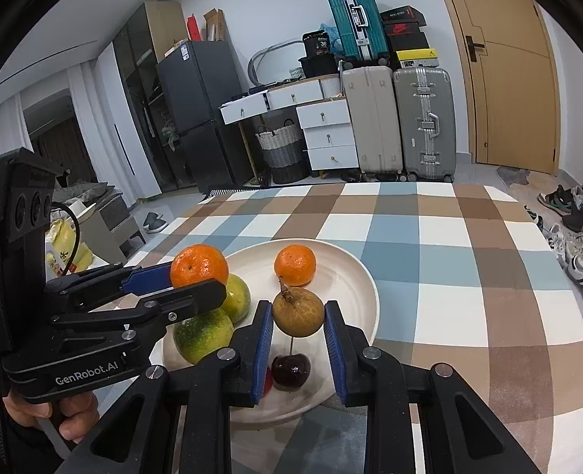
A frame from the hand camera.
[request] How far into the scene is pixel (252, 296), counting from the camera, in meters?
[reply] Pixel (252, 296) sits about 0.241 meters away.
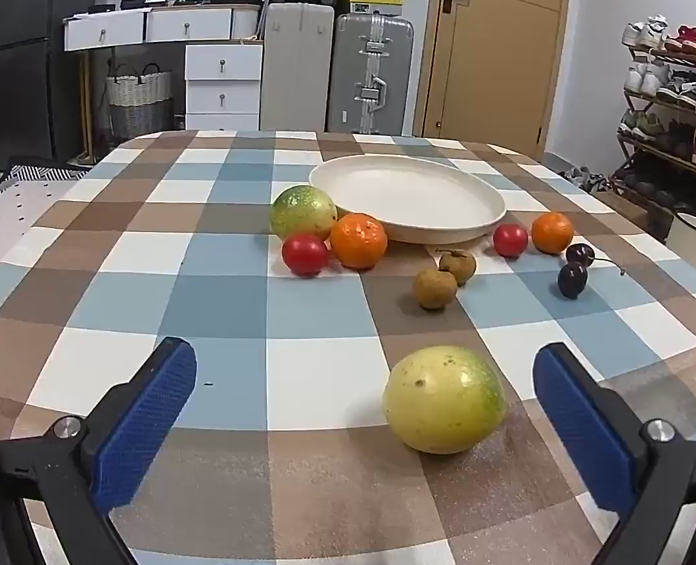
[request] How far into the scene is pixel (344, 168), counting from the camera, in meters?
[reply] Pixel (344, 168) sits about 0.442 meters away.
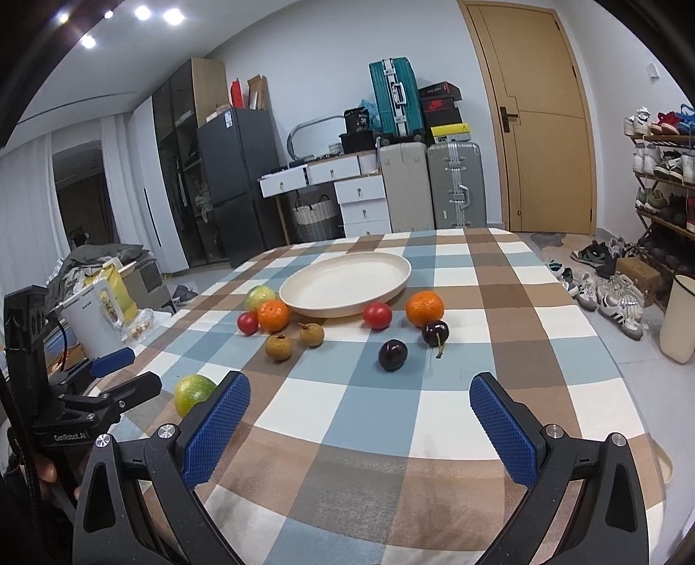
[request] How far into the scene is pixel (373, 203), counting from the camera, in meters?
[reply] Pixel (373, 203) sits about 1.740 meters away.
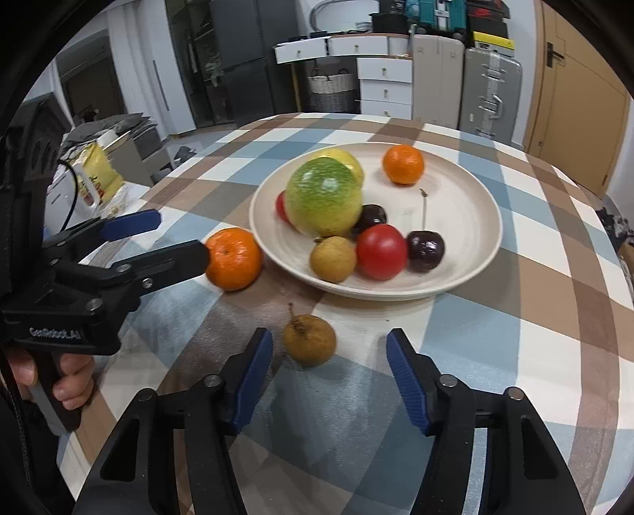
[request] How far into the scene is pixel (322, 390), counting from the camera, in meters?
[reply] Pixel (322, 390) sits about 0.115 meters away.
